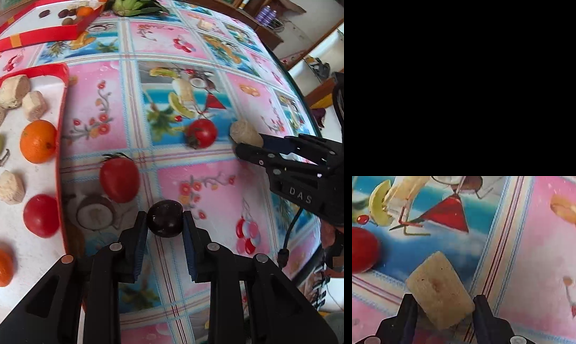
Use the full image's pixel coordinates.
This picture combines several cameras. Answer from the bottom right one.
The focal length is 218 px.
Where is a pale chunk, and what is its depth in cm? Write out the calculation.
Position in the image: (440, 294)
Endpoints: (420, 263), (460, 321)
Apparent size = √((460 − 420)² + (321 − 263)²) = 70 px
Physical size ≈ 3.5 cm
Depth = focal length × physical size / apparent size = 218 × 3.5 / 70 = 10.9 cm
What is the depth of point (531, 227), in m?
0.15
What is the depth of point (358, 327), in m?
0.12
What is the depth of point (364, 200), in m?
0.16
